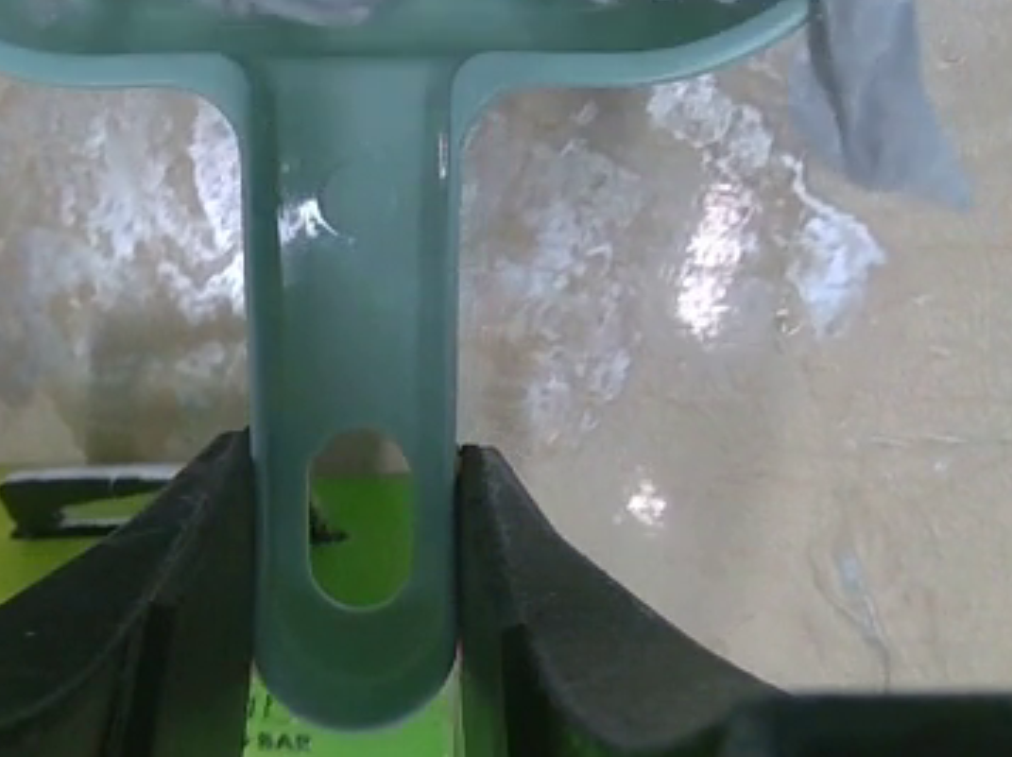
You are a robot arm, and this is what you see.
Suppose two copies of the handle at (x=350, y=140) slid sideways at the same speed in opposite directions. Which way, left or right, is the one that exits the photo last going?
Right.
If the goal is to get the handle farther from the photo's vertical midline, should I tap its left or right side?
Right.
